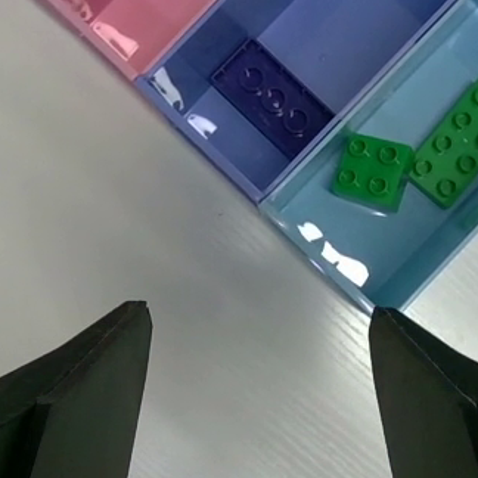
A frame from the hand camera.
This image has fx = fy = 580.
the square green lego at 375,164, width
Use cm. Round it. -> approx. 3 cm
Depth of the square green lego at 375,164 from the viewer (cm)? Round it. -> approx. 29 cm
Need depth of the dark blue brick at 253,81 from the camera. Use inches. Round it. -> approx. 12 in
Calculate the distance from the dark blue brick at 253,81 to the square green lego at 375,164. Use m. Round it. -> approx. 0.08 m
